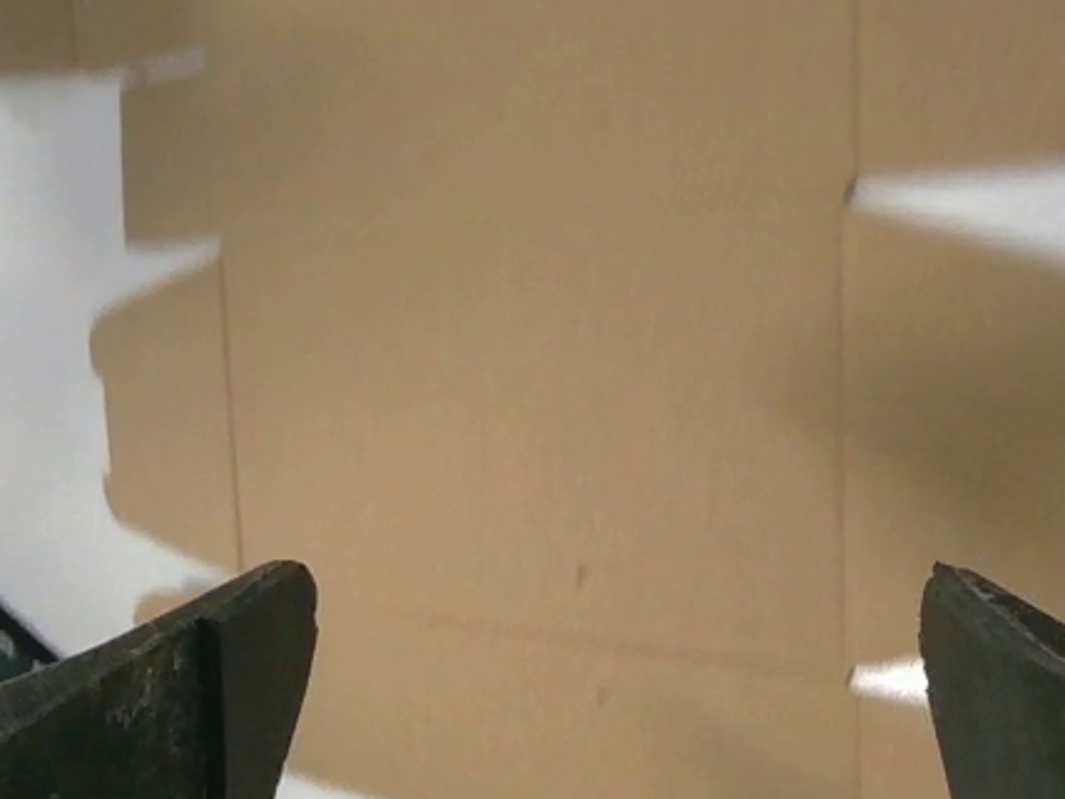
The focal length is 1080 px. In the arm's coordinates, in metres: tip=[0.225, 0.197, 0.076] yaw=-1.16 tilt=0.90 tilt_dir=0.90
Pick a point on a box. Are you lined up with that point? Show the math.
Box: pixel (618, 399)
Going straight down, the gripper lands at: (804, 524)
Gap right in the image ≈ -0.041 m
Gap up in the image ≈ 0.023 m
Image right, in the arm's axes = (cos(yaw), sin(yaw)) = (cos(-1.16), sin(-1.16)) = (0.399, -0.917)
Image up, in the arm's axes = (-sin(yaw), cos(yaw)) = (0.917, 0.399)
Move = gap right × image right + gap up × image up = -0.041 × (0.399, -0.917) + 0.023 × (0.917, 0.399) = (0.005, 0.047) m
New position = tip + move = (0.225, 0.197) + (0.005, 0.047) = (0.230, 0.244) m
Length of the move = √(0.005² + 0.047²) = 0.047 m
Lined up (within 0.02 m)? 0.047 ≥ 0.02, so no
